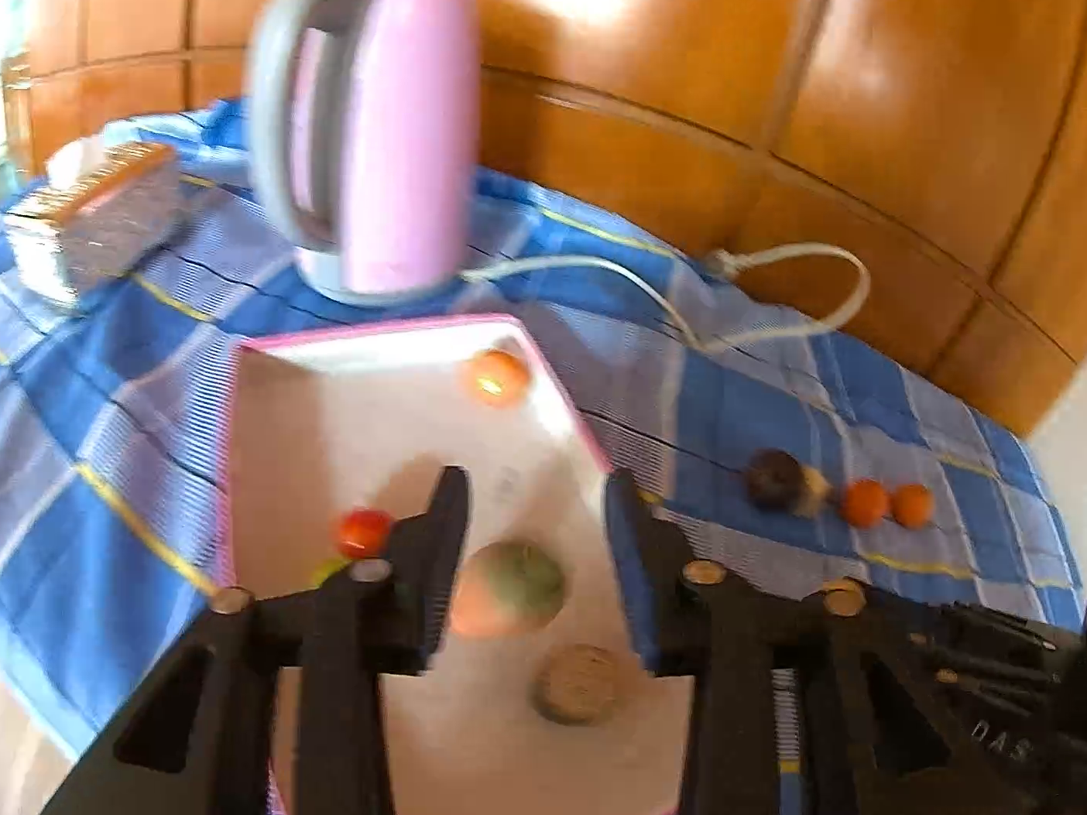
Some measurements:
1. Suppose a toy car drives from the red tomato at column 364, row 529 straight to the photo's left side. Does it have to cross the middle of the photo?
No.
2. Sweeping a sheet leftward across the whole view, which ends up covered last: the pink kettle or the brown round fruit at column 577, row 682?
The pink kettle.
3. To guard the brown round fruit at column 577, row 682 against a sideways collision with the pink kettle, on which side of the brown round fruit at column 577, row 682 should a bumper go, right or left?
Left.
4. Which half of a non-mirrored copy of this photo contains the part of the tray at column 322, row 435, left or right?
Left.
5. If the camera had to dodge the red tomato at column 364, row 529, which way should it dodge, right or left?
Right.
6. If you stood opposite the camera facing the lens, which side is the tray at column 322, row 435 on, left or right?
Right.
